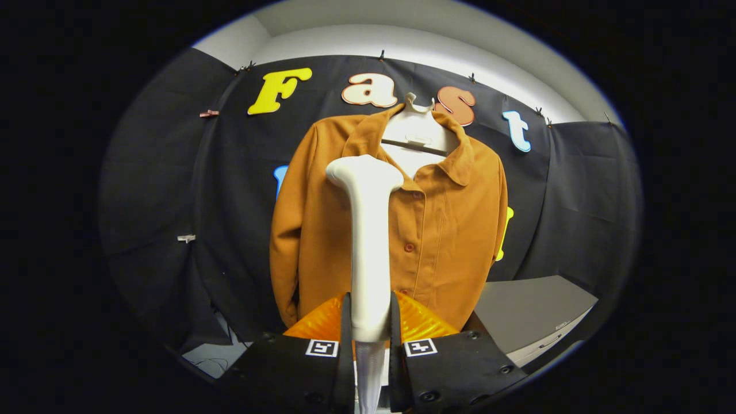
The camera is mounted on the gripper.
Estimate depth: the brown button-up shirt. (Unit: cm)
30.5 cm

